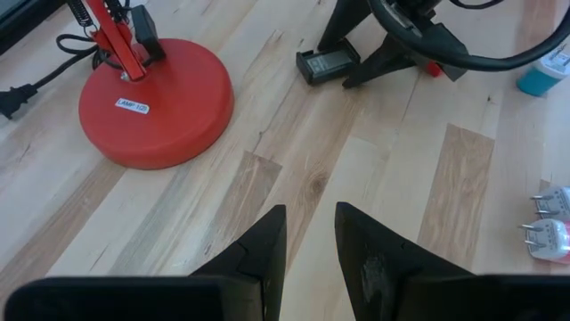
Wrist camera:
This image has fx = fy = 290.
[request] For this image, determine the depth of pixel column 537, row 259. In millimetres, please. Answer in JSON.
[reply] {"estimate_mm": 233}
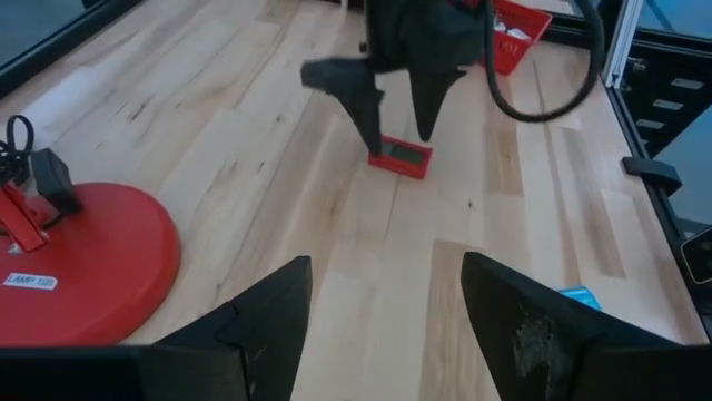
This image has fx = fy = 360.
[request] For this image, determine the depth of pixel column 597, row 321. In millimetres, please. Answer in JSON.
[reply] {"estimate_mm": 65}
